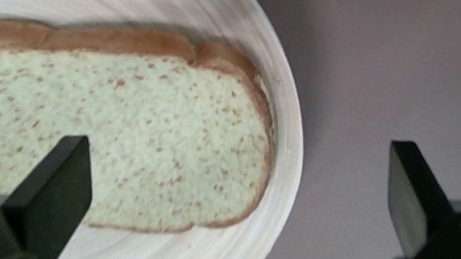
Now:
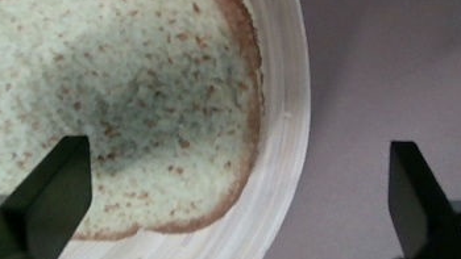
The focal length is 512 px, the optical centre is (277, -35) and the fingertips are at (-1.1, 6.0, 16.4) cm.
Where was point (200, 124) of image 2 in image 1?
[234, 160]
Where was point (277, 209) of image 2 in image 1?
[282, 212]
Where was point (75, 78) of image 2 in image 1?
[158, 133]
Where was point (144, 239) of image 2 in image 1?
[195, 232]
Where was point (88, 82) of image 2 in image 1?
[166, 136]
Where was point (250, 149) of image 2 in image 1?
[266, 175]
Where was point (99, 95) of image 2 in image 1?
[172, 143]
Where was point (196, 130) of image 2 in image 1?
[232, 164]
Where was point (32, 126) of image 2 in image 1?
[129, 162]
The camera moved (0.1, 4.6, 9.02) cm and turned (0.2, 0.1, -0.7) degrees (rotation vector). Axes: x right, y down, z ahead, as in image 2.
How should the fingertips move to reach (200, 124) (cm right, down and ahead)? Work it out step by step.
In image 1: (234, 160)
Lens distortion: small
With the camera's turn undone = (234, 160) rotated by (-0.2, -0.1, 0.7) degrees = (231, 162)
Disparity in y = 162 - 124 = 38 px
Pixels from centre = 162 - (-35) = 197 px
Depth = (focal length * move down - pixels from centre * move ahead) / disparity = (512 * 4.6 - 197 * 9.02) / 38 = (2355.2 - 1776.94) / 38 = 578.26 / 38 = 15.2 cm
Right of the camera = (x - centre x) * depth / focal length = (200 - 277) * 15.2 / 512 = -2.3 cm
Down from the camera = (y - centre y) * depth / focal length = (124 - (-35)) * 15.2 / 512 = 4.7 cm
From the fingertips = (right, down, depth) - fingertips = (-2.3, 4.7, 15.2) - (-1.1, 6.0, 16.4) = (-1.2, -1.3, -1.2) cm
Is that point where the fingertips would close? maybe
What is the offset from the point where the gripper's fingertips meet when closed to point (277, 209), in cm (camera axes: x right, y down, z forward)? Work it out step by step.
In image 1: (282, 212)
Lens distortion: small
With the camera's turn undone = (282, 212) rotated by (-0.2, -0.1, 0.7) degrees = (278, 214)
Disparity in y = 214 - 209 = 5 px, too small to triangulate
Depth ≈ 17.2 cm
Right of the camera = (x - centre x) * depth / focal length = (277 - 277) * 17.2 / 512 = 0.0 cm
Down from the camera = (y - centre y) * depth / focal length = (209 - (-35)) * 17.2 / 512 = 8.2 cm
From the fingertips = (right, down, depth) - fingertips = (0.0, 8.2, 17.2) - (-1.1, 6.0, 16.4) = (1.1, 2.2, 0.8) cm
Is that point where the fingertips would close? no
